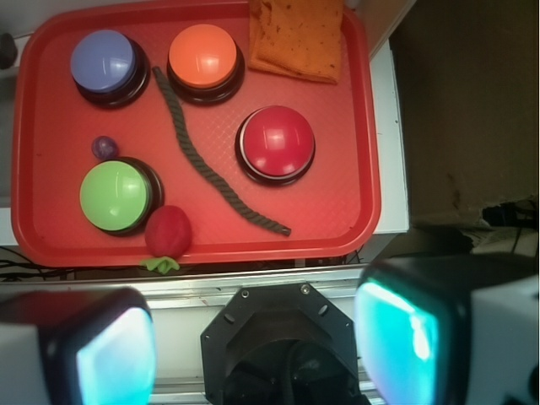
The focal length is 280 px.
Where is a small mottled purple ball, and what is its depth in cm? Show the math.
Location: (104, 145)
Edges: (92, 148), (117, 148)
Apparent size = 117 - 92 = 25 px
Physical size ≈ 2.5 cm
Distance = focal length · physical size / apparent size = 280 · 2.5 / 25 = 28.0 cm
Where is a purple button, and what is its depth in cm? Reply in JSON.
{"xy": [104, 62], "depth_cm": 27.3}
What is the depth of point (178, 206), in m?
0.300
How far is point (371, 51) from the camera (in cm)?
30.3
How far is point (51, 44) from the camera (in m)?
0.308
